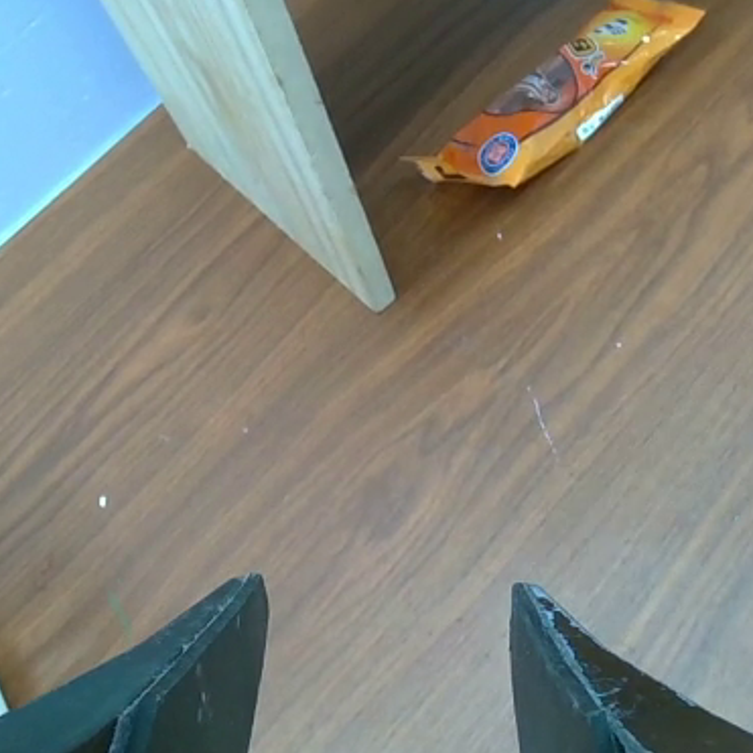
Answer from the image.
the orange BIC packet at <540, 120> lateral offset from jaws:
73 millimeters right
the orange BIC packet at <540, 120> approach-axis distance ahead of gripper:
357 millimeters
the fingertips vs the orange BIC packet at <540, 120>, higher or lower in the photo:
lower
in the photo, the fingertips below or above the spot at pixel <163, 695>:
above
